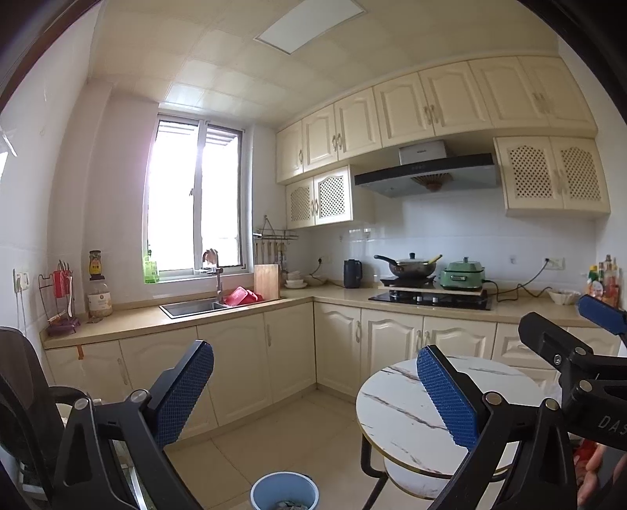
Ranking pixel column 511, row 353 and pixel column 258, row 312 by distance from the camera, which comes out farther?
pixel column 258, row 312
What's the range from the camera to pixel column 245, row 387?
1.45 m
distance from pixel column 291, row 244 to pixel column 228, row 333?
1.28 m
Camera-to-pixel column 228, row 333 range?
1.36 m
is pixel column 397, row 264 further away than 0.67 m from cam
yes
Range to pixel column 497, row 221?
1.39 m
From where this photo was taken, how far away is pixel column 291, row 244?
2.43 m
